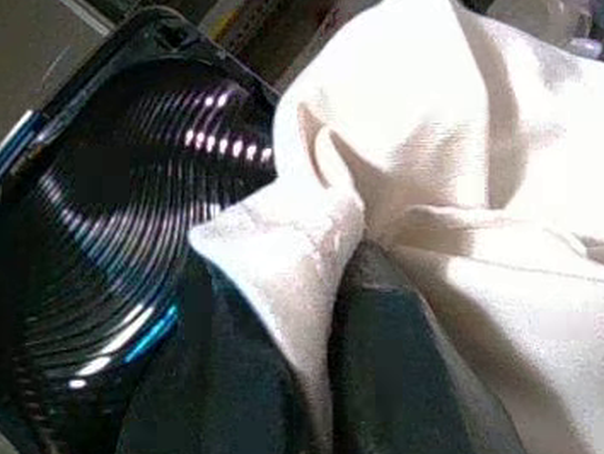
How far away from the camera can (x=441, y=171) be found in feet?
0.354

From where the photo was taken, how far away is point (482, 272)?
0.289ft

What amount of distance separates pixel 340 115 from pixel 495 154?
0.088 ft

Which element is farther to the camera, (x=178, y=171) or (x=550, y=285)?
(x=178, y=171)

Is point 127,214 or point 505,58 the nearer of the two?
point 505,58

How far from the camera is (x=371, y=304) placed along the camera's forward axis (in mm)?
70

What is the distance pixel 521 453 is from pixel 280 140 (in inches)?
2.08

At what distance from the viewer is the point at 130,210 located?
2.443 ft

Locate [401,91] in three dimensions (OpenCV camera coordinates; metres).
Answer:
(0.015, -0.021, 0.105)

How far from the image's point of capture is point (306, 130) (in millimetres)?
100

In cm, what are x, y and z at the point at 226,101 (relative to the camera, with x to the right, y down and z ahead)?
(-8.2, -13.3, 72.2)

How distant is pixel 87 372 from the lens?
29.27 inches

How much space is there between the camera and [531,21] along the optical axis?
116.5 cm

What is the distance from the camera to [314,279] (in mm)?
71

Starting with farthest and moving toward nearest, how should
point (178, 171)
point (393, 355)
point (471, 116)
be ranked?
point (178, 171) → point (471, 116) → point (393, 355)

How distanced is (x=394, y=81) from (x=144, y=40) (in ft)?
2.239

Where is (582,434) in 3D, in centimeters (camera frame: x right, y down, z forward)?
(3.1, 2.3, 8.0)

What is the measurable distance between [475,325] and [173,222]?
66.4 cm

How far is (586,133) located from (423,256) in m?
0.040

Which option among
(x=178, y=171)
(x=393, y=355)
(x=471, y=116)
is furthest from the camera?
(x=178, y=171)

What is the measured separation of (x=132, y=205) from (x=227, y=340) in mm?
703

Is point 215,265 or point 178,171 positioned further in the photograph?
point 178,171

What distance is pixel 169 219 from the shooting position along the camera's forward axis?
28.86 inches
